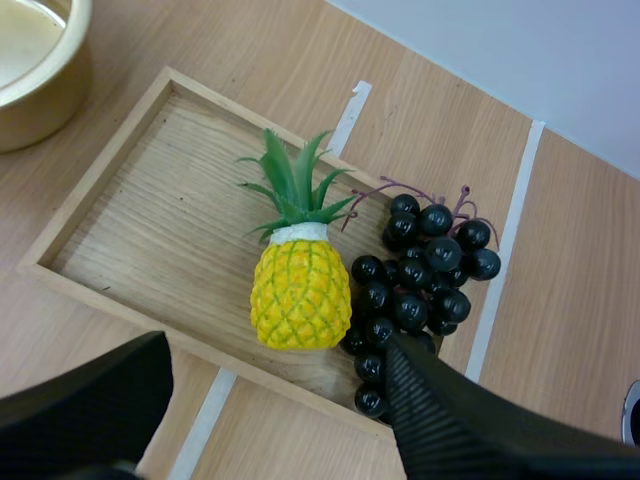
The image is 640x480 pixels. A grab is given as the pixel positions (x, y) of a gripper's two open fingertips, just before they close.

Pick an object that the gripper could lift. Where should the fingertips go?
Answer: [[237, 239], [350, 246]]

